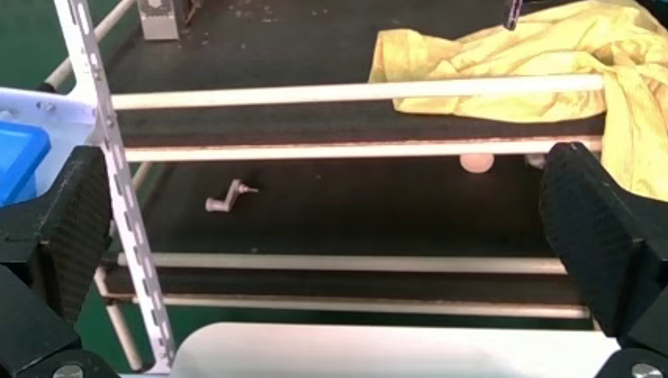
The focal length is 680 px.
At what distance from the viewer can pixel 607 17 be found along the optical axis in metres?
1.11

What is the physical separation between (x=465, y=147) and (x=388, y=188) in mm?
486

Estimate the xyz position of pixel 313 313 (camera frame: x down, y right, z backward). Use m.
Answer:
(0.263, -0.046, -1.480)

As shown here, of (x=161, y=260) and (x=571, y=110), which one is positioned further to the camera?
(x=161, y=260)

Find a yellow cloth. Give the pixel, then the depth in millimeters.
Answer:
(560, 61), 1068 millimeters

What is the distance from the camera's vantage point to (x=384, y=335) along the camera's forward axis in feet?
2.63

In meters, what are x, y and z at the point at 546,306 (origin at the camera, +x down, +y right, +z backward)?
(0.223, 0.403, -1.353)

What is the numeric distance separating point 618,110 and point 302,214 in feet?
2.46

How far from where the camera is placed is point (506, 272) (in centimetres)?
140.5

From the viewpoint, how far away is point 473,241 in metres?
1.46

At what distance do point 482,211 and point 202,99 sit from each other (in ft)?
2.28

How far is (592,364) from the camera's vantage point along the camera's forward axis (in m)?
0.76

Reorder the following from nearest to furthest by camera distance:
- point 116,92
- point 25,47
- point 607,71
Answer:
point 607,71, point 116,92, point 25,47

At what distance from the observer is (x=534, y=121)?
1.11 metres

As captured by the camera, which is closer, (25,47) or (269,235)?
(269,235)

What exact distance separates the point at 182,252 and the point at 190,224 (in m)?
0.09

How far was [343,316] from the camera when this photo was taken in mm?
1469

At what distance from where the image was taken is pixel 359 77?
1.28m
